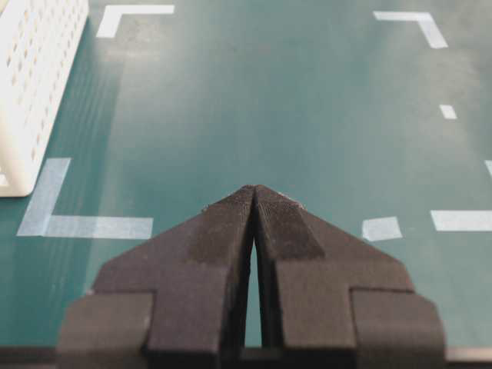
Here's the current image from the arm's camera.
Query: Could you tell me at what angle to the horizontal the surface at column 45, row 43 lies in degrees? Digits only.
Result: 87
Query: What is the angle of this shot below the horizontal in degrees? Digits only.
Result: 48
